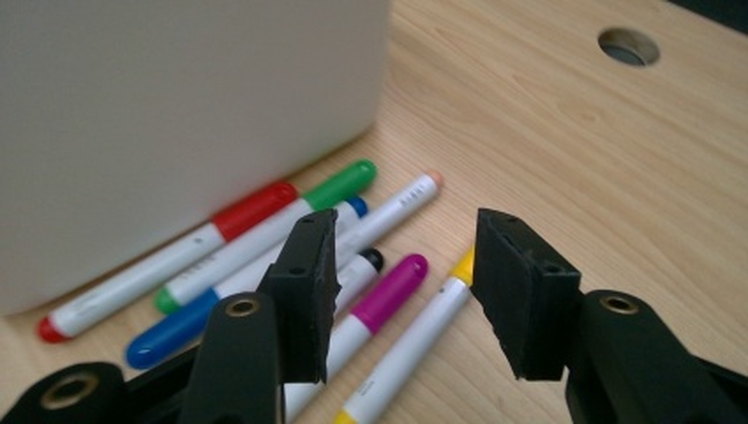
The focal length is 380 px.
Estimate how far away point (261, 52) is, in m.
0.146
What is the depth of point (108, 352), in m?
0.181
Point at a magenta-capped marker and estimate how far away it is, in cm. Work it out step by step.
Location: (397, 285)
Endpoints: (363, 322), (425, 260)
Size in pixels = √((425 − 363)² + (322 − 260)²) = 88 px
Actual size ≈ 4.5 cm
Depth = focal length × actual size ÷ size in pixels = 380 × 4.5 ÷ 88 = 19.4 cm
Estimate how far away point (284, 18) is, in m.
0.141
